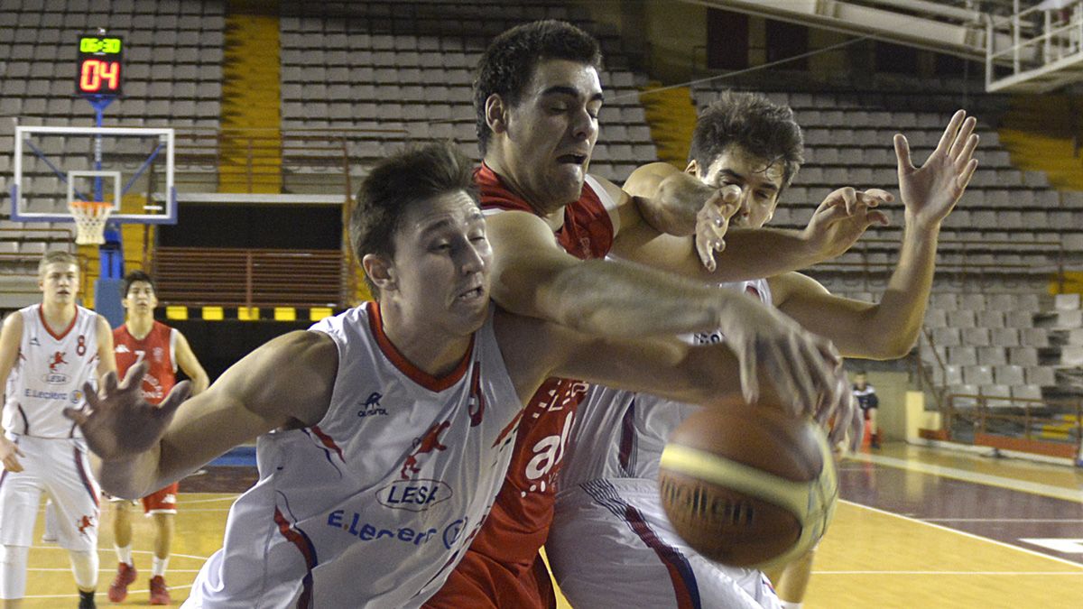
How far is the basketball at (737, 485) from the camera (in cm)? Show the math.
Edges: (658, 485), (838, 485)
Physical span ~ 32.5 cm
Span in pixels = 838 - 658 = 180 px
Focal length ~ 1160 px
Depth = focal length * physical span / span in pixels = 1160 * 32.5 / 180 = 209.4 cm
